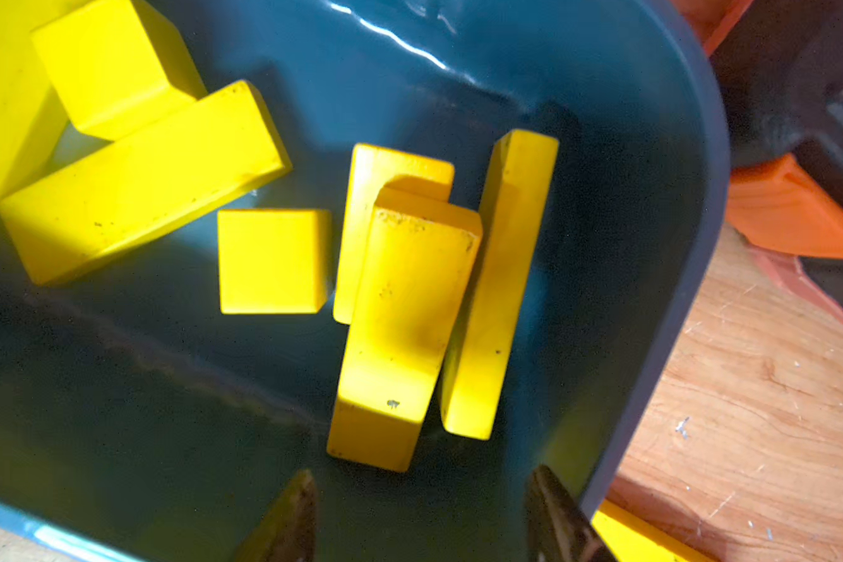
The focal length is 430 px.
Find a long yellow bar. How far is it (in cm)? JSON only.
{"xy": [422, 242], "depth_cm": 11.5}
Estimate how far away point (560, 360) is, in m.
0.130
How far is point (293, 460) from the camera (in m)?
0.145
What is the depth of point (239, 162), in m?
0.136
